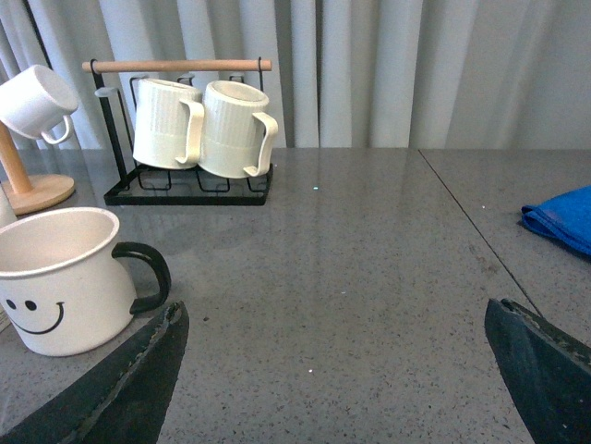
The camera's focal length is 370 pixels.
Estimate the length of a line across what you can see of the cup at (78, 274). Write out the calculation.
Real size ≈ 11.9 cm
Opposite edges: (47, 212), (111, 339)
Size in pixels = √((111 − 47)² + (339 − 212)²) = 142 px
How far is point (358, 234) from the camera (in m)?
0.432
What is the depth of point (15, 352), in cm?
29.0
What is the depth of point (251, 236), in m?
0.433
